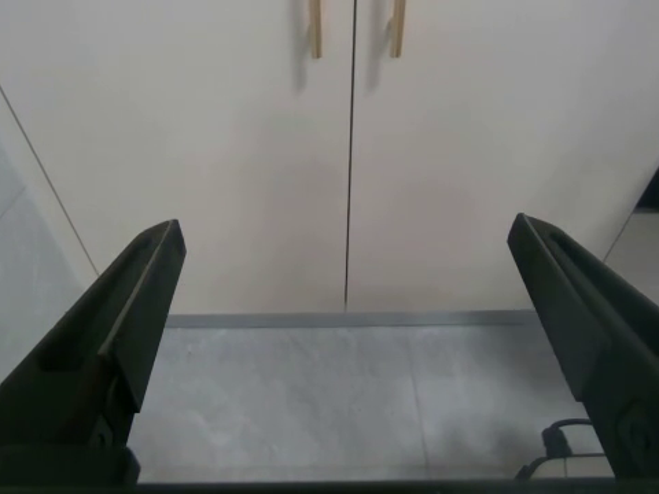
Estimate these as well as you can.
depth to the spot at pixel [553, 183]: 0.593 meters
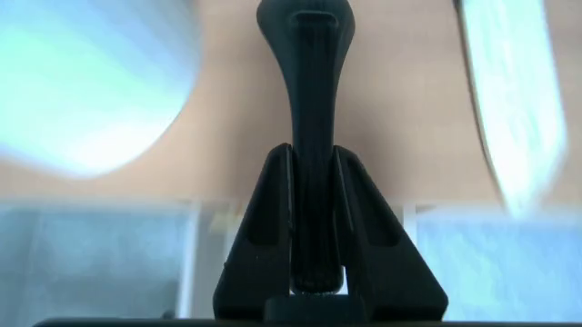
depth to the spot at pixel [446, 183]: 0.188 meters
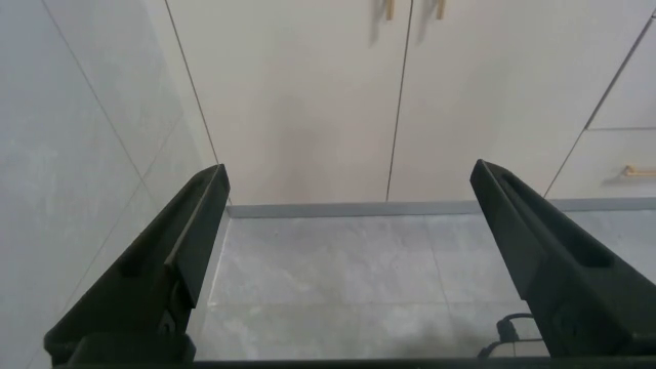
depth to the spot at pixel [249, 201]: 0.829 meters
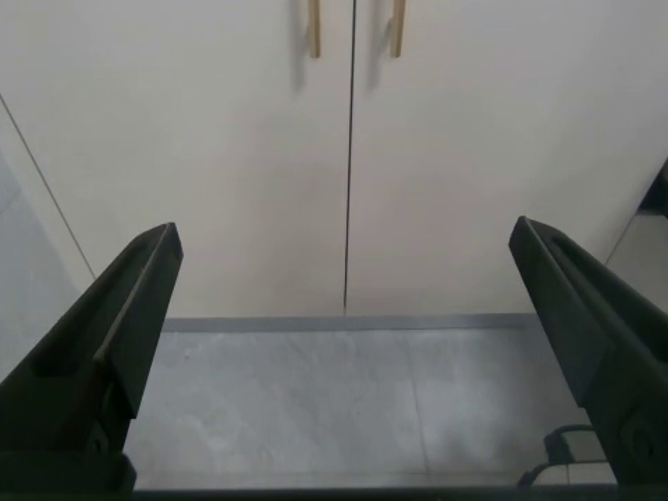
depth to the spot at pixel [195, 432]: 0.716 meters
